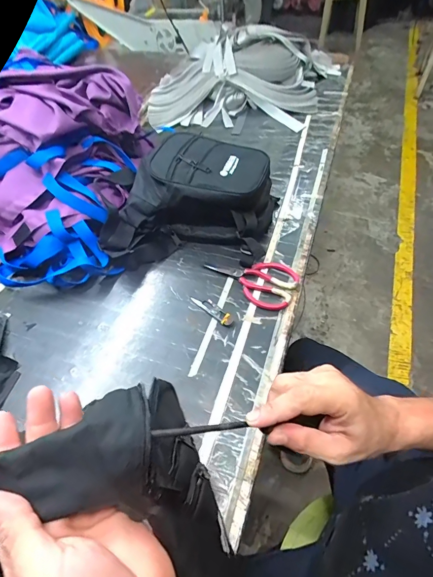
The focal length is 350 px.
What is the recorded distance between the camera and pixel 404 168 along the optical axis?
2.034m

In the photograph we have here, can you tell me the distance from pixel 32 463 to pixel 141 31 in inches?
70.05

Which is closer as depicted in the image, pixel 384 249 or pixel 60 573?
pixel 60 573

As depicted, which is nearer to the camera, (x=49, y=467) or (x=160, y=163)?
(x=49, y=467)

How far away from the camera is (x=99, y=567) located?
197mm

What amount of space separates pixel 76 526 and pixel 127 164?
734 mm

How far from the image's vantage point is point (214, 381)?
1.798 ft

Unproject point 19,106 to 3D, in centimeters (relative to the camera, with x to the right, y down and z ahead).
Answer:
(-41.0, -37.8, 72.8)

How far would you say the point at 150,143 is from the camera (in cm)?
96.9

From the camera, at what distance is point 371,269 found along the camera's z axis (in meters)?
1.586

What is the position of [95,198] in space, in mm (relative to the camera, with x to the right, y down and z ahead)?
(-246, -185, 714)

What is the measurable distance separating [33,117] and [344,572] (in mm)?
856

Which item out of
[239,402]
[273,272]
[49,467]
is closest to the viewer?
[49,467]

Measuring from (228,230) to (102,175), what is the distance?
29.2cm

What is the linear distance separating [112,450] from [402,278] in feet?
5.163

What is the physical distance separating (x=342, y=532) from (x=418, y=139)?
250.8cm

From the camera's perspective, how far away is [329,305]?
1512 millimetres

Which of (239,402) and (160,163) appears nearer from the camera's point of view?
(239,402)

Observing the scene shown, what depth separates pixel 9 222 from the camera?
725mm

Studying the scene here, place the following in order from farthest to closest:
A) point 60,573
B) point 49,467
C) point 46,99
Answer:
1. point 46,99
2. point 49,467
3. point 60,573

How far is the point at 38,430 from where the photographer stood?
0.246 meters

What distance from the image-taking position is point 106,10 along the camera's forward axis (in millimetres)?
1508

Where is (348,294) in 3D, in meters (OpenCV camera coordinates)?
(0.597, 0.028, 1.577)
